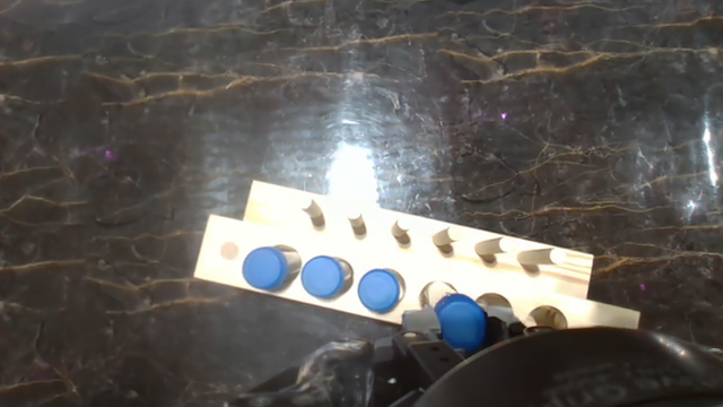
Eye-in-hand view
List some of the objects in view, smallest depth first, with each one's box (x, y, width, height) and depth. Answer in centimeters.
- wooden board with pegs: [194, 216, 445, 112], 27.3 cm
- wooden block with holes: [194, 199, 445, 129], 34.9 cm

